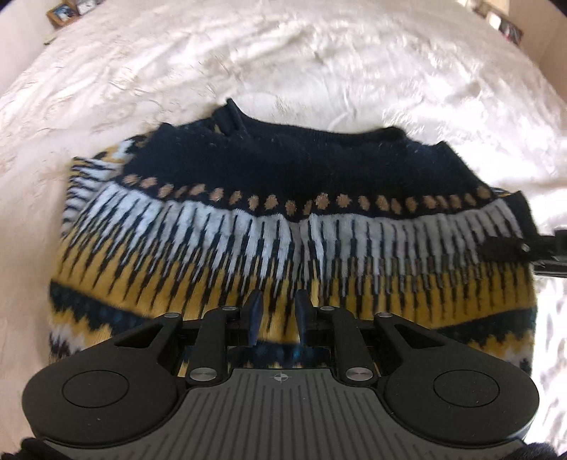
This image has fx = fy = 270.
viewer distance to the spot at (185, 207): 0.186 m
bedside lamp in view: N
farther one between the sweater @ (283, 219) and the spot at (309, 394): The sweater @ (283, 219)
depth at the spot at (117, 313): 0.152 m
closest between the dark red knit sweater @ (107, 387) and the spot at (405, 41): Can't see any dark red knit sweater
